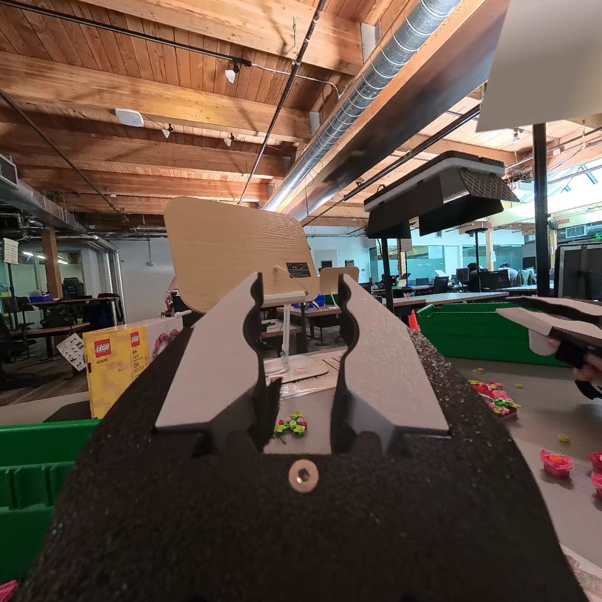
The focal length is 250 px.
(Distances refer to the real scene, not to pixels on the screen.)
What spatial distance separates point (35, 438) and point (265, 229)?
50.6 cm

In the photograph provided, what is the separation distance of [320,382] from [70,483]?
17.48 inches

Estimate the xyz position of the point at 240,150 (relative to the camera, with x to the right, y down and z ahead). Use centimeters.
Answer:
(-106.1, -263.0, 441.8)

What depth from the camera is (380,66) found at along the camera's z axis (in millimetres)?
2011

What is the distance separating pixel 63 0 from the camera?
6.812ft

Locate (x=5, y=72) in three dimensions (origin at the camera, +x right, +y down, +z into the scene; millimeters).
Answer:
(-2856, -2208, 2438)

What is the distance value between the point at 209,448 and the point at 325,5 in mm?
3450

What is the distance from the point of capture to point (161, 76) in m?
2.82

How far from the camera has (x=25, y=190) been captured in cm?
368.3

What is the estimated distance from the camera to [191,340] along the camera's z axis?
87 millimetres

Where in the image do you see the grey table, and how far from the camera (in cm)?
[550,433], 27.8 cm

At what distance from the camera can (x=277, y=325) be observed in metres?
2.02

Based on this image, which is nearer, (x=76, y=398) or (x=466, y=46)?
(x=76, y=398)

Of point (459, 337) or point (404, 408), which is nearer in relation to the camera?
point (404, 408)

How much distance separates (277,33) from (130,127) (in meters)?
2.71

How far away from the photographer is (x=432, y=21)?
164.0 cm

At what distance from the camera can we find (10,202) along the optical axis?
3706mm

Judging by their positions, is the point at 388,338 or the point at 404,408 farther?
the point at 388,338
